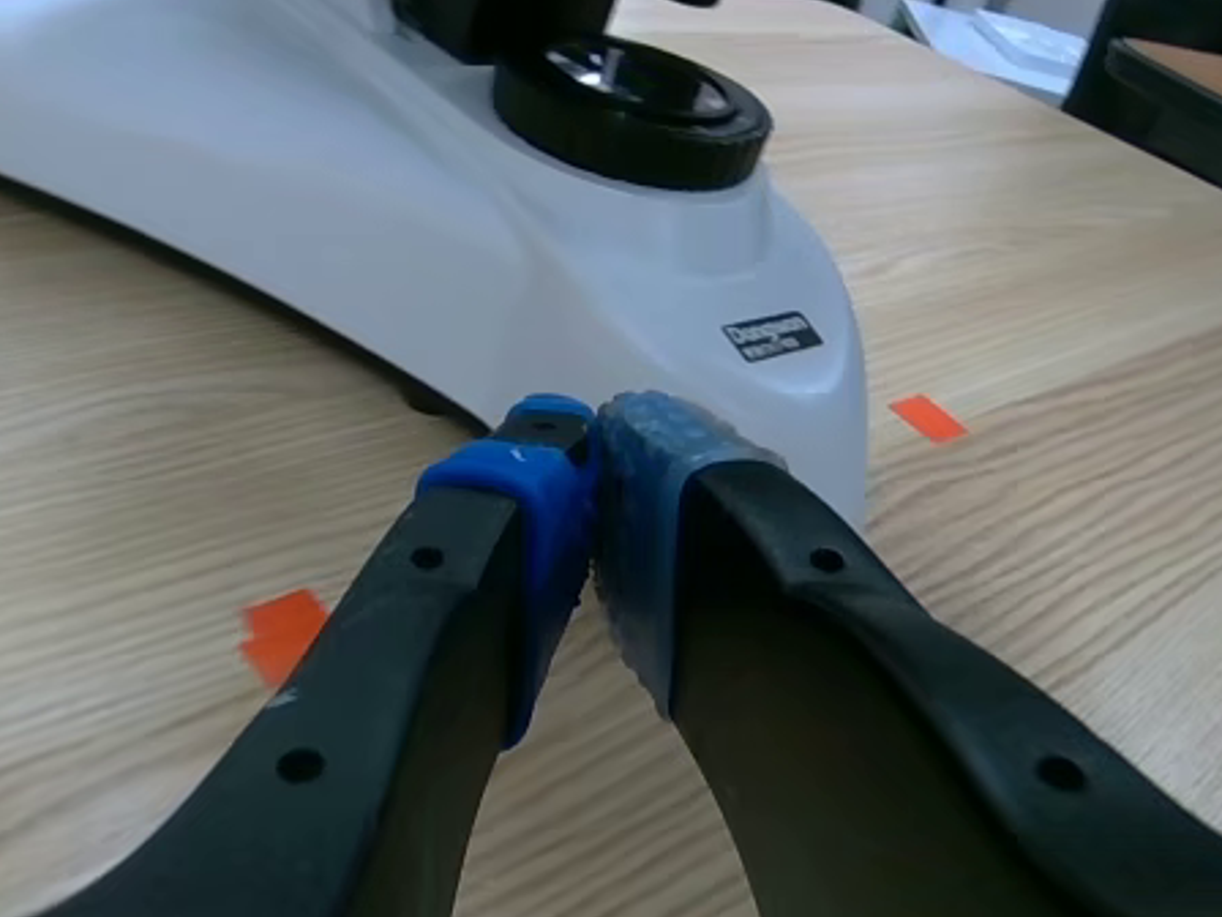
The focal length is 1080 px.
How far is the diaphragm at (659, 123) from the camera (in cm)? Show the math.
Real size: about 6.0 cm
Edge pixels: (496, 65), (755, 158)
Size in pixels = sqrt((755 - 496)^2 + (158 - 65)^2) = 275 px
Depth = focal length * real size / size in pixels = 1080 * 6.0 / 275 = 23.6 cm
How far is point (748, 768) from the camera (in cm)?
9.8
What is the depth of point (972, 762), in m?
0.068
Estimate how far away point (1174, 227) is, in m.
0.534
